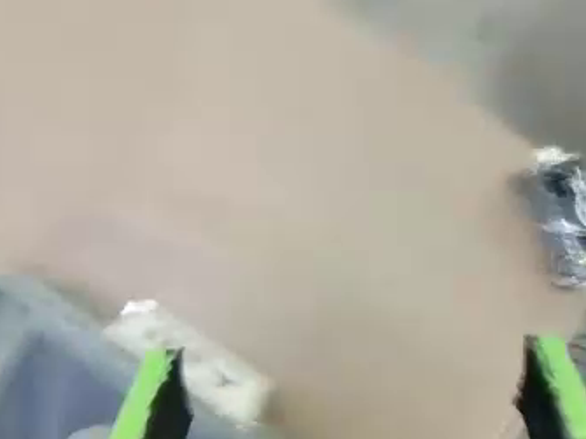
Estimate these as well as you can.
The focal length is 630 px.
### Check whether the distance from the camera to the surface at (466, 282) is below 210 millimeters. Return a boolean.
False

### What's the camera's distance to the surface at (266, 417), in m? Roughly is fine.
0.47 meters

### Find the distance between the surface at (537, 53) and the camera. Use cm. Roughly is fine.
152 centimeters

